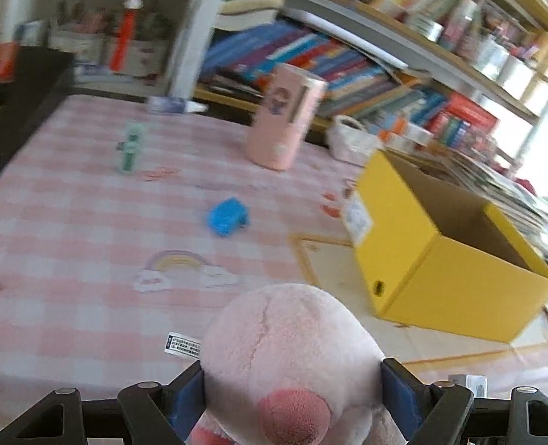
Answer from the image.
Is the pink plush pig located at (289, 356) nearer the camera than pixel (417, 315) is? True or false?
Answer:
True.
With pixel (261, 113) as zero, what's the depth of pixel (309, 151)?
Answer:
Just about 177 mm.
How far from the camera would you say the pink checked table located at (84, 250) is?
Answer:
I'd estimate 323 mm.
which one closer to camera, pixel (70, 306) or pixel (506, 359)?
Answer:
Going with pixel (70, 306).
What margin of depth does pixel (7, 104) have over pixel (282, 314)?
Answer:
I'd say 324 mm.
